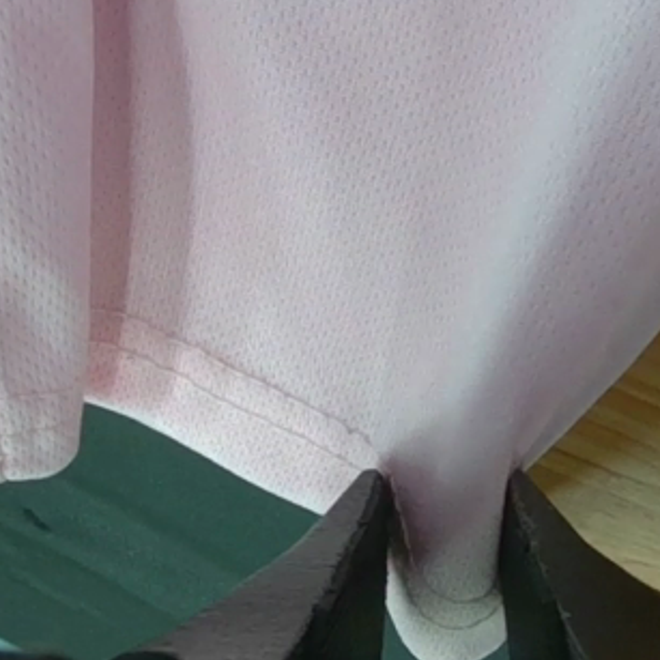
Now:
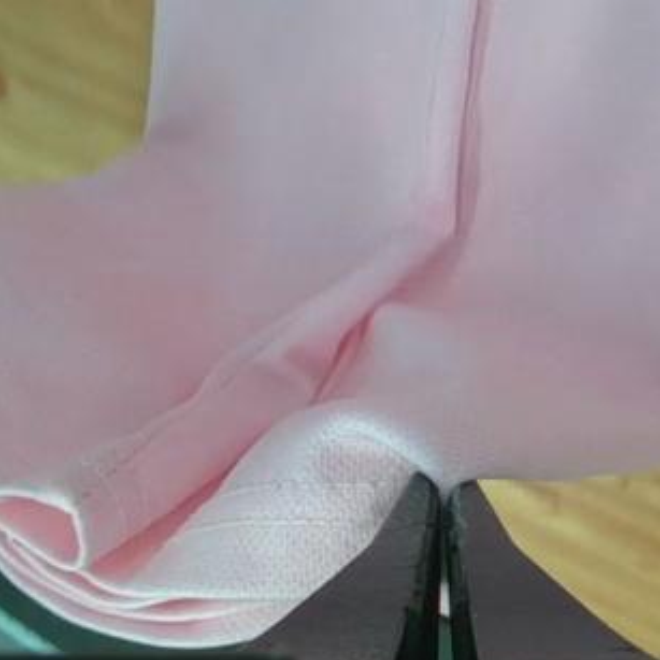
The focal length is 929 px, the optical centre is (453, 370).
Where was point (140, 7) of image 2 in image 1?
out of view
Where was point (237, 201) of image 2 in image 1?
out of view
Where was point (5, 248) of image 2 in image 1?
out of view
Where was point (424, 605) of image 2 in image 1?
on the gripper
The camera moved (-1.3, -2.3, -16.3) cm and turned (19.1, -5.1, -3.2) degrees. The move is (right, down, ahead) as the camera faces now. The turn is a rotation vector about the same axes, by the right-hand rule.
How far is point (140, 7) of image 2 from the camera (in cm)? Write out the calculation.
Match in image 1: out of view, so can't triangulate
Depth by eye ≈ 30.9 cm
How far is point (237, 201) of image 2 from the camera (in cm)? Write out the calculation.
Match in image 1: out of view, so can't triangulate
Depth by eye ≈ 29.6 cm
